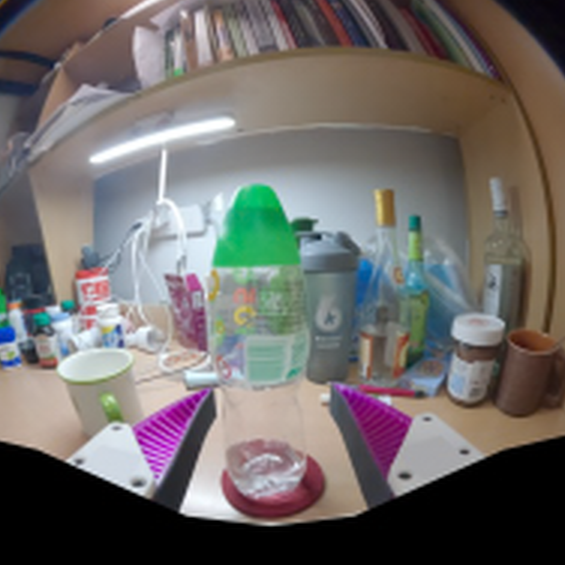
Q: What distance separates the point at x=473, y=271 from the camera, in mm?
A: ~468 millimeters
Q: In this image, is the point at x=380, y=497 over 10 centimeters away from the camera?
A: no
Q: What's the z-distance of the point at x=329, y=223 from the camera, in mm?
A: ~621 millimeters
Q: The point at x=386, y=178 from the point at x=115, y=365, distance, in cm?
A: ~66.4 centimeters
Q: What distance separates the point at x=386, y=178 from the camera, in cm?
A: ~57.8 centimeters
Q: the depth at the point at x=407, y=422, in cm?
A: ~9.5 centimeters
